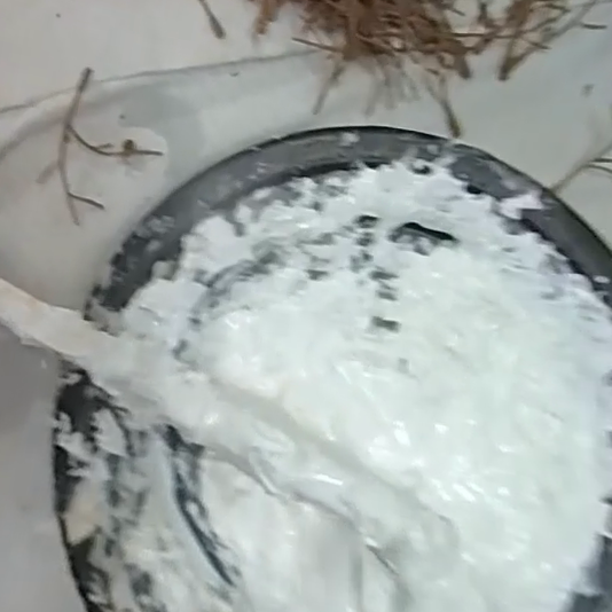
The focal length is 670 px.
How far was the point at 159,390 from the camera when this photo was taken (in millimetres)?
276

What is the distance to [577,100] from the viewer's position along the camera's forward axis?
365 mm

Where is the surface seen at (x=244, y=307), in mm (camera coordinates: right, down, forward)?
(-30, -3, 327)

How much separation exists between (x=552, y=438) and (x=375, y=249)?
0.361ft

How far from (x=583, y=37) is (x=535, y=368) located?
0.181 metres

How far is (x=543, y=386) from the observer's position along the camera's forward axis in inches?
12.96

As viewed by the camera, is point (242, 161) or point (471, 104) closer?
point (242, 161)

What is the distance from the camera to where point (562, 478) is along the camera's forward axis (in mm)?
326

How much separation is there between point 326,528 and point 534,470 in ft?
0.307

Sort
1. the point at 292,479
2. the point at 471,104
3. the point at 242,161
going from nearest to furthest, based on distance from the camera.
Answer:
the point at 292,479 → the point at 242,161 → the point at 471,104

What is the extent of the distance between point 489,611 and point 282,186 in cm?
19.7

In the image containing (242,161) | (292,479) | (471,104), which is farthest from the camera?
(471,104)

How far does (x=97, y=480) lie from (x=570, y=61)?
0.317m

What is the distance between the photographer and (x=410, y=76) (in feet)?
1.123

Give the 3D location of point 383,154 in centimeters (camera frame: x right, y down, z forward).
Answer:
(3.7, -7.5, 31.9)

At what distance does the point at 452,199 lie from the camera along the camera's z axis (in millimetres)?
320

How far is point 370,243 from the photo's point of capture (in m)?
0.330

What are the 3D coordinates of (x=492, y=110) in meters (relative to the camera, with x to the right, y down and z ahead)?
(0.100, -0.108, 0.360)

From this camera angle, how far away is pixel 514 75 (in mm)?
355

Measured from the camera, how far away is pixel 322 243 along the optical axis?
32.6 cm

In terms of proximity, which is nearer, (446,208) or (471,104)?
(446,208)

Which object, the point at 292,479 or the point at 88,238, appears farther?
the point at 88,238

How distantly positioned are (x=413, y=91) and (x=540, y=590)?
0.750ft
